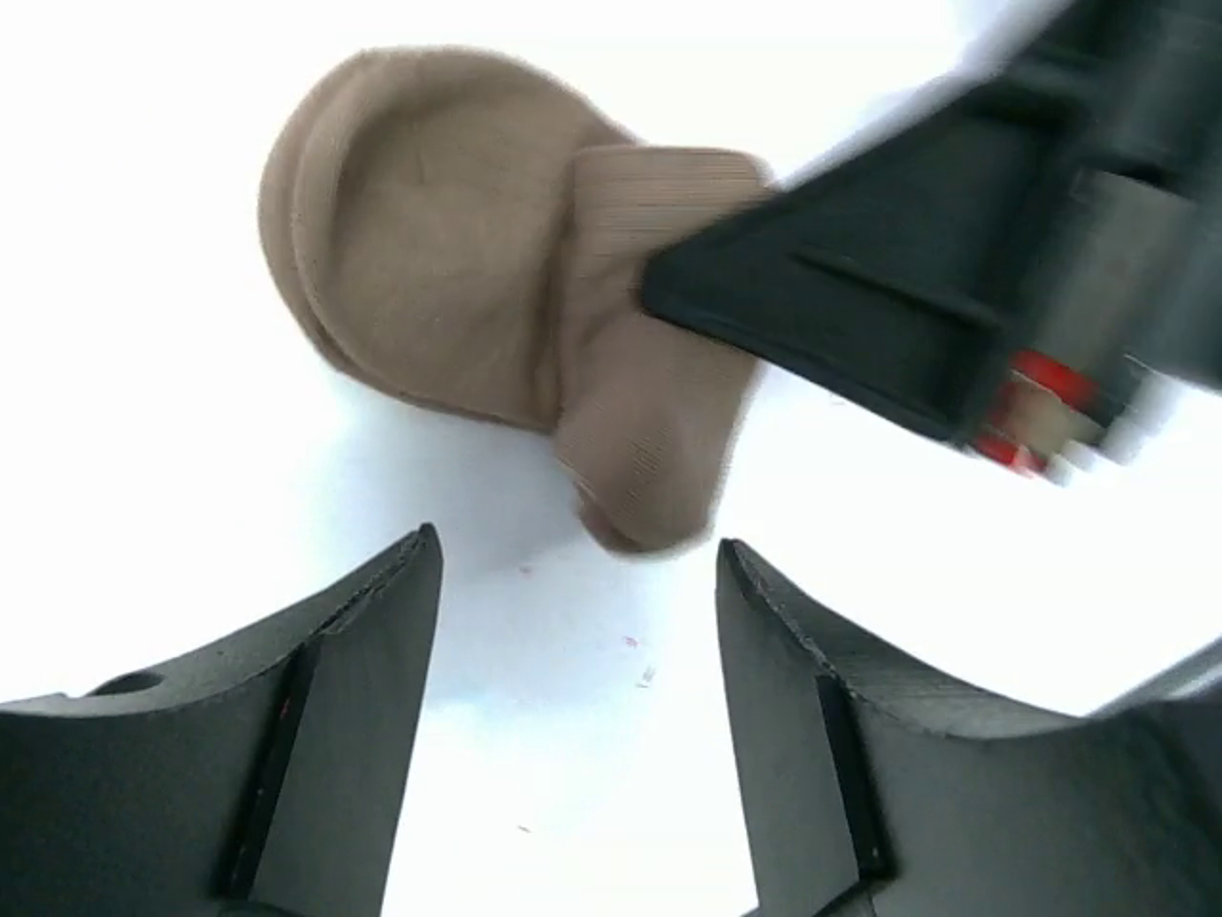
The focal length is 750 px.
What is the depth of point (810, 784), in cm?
8.1
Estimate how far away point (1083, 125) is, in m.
0.119
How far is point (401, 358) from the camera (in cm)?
16.9
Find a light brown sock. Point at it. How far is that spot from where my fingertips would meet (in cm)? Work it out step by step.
Where the fingertips would meet: pixel (578, 552), depth ≈ 14.9 cm
Light brown sock: pixel (461, 220), depth ≈ 16.9 cm
Forward = object depth − fingertip depth = 16.9 − 14.9 = 2.0 cm
Right of the fingertips ≈ -2.8 cm
Down from the fingertips ≈ -7.3 cm
Total distance = √(forward² + right² + down²) = √(2.0² + (-2.8)² + (-7.3)²) = 8.1 cm
